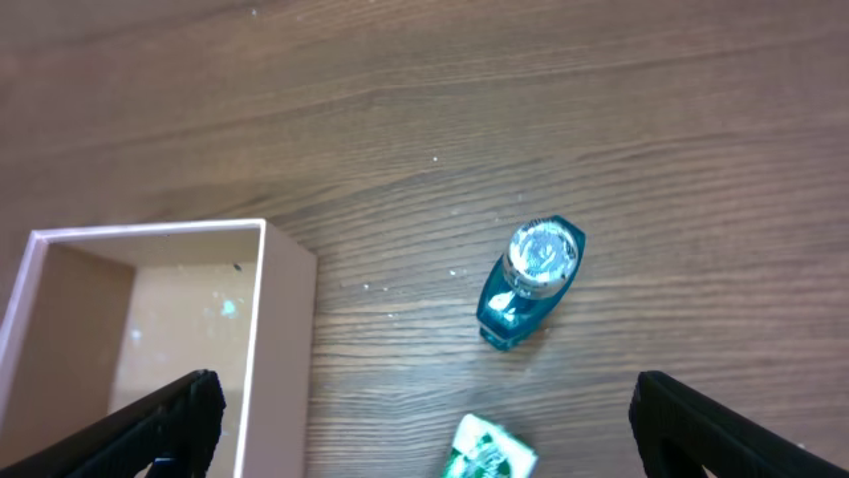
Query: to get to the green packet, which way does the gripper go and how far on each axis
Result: Approximately 4.8 cm right, 18.9 cm down and 13.5 cm forward.
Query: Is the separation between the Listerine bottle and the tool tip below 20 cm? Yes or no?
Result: yes
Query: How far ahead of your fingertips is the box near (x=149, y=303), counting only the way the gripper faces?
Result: About 26.4 cm, forward only.
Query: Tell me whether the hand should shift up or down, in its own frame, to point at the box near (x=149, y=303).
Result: In the end effector's frame, the vertical direction toward the box near (x=149, y=303) is down.
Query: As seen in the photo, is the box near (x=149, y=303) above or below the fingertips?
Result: The box near (x=149, y=303) appears above the fingertips in the photo.
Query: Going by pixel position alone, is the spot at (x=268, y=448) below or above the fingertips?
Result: The spot at (x=268, y=448) appears below the fingertips in the picture.
